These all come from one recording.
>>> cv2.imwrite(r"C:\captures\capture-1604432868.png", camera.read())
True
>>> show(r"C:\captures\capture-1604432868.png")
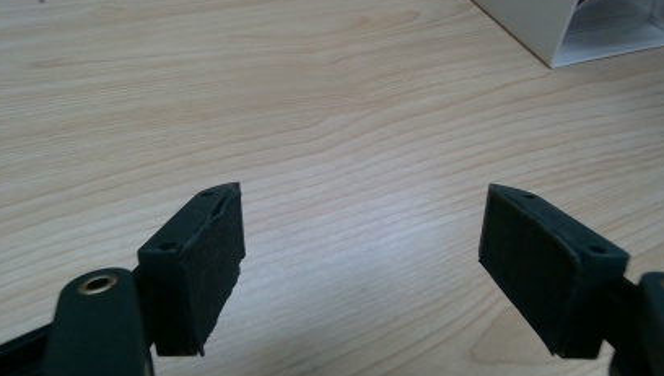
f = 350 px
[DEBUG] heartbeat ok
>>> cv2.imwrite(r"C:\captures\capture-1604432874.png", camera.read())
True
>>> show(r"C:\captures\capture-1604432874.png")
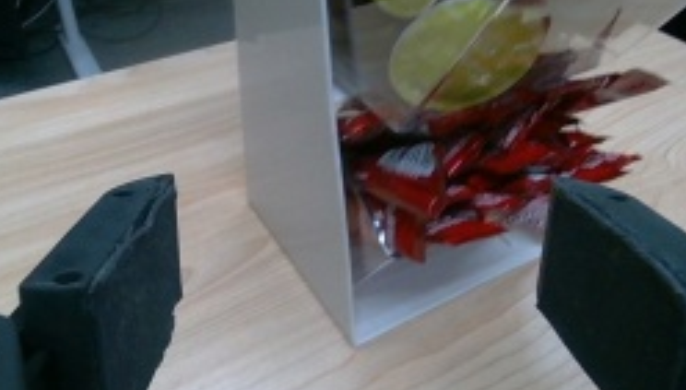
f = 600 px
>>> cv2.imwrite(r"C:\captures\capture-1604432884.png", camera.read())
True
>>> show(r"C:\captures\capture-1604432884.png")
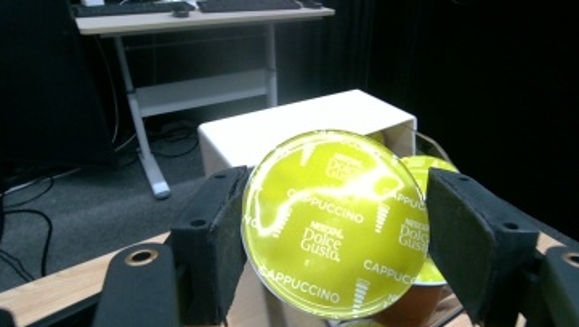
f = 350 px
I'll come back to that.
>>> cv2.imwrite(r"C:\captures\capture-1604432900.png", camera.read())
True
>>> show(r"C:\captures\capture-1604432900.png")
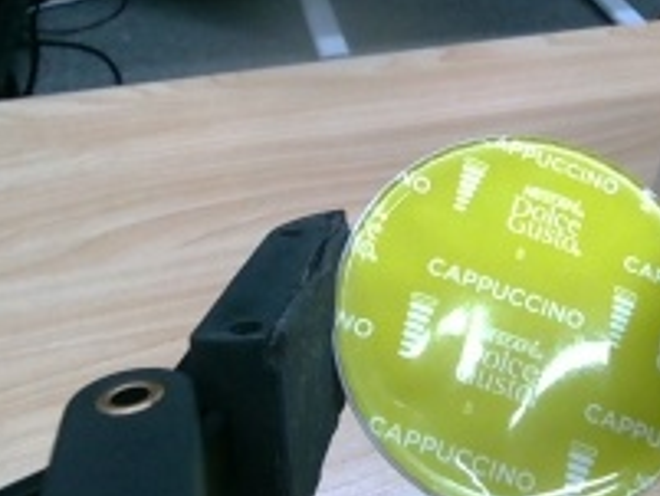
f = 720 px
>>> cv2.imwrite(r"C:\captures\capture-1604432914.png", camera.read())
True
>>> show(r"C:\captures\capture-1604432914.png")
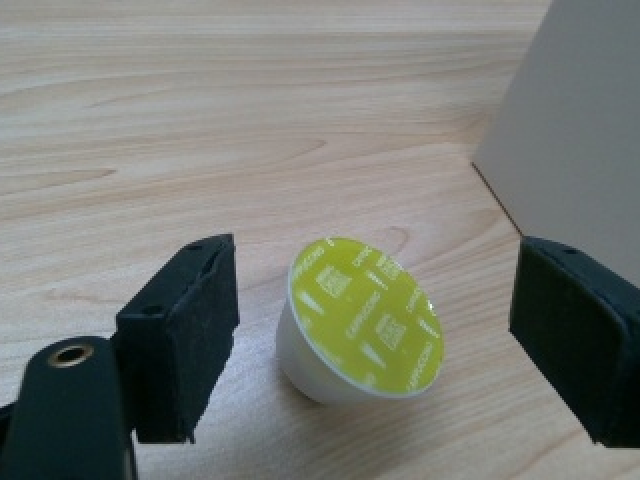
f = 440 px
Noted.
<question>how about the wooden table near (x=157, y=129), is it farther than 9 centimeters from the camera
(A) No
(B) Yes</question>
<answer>B</answer>
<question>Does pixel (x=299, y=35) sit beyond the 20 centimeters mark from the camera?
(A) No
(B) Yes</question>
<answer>B</answer>
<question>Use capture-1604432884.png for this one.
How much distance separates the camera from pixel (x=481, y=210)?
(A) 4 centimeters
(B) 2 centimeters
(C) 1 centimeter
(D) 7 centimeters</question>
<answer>D</answer>
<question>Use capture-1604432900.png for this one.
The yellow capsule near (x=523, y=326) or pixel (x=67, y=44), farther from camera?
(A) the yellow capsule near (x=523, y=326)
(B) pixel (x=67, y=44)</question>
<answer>B</answer>
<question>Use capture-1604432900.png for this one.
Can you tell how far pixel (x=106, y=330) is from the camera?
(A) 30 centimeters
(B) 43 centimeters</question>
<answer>A</answer>
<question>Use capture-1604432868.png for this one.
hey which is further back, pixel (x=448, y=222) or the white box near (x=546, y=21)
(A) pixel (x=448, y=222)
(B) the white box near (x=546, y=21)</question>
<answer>B</answer>
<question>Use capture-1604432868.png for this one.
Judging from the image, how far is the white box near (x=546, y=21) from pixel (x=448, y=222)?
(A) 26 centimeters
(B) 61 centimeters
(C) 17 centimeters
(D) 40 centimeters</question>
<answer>C</answer>
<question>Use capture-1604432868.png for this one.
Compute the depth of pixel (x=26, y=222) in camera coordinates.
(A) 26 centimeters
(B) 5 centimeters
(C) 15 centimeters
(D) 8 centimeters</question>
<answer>C</answer>
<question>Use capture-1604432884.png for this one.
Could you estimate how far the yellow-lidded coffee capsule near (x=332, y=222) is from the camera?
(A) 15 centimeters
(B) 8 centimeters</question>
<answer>B</answer>
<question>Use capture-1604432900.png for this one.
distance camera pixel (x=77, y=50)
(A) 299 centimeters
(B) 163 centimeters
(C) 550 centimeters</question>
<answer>B</answer>
